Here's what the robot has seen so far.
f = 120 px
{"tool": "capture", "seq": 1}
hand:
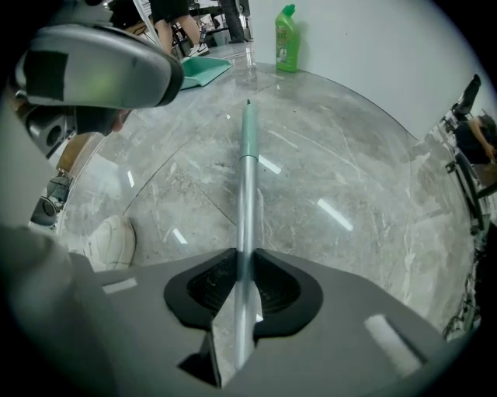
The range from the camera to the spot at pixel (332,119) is 7.0 inches.
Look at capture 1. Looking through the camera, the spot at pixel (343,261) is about 4.2 inches away.
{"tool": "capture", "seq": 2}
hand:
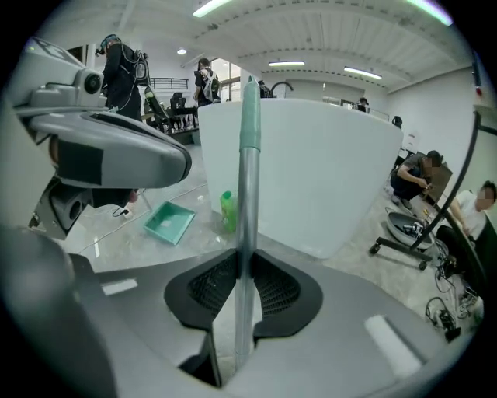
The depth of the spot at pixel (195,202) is 30.8 inches.
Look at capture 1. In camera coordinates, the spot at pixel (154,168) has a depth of 7.5 inches.
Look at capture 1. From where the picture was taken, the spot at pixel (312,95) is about 8.3 inches away.
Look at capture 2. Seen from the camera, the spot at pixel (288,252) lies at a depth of 19.1 inches.
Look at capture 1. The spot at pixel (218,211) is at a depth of 5.8 inches.
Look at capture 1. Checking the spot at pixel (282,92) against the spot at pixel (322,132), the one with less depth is the spot at pixel (322,132).
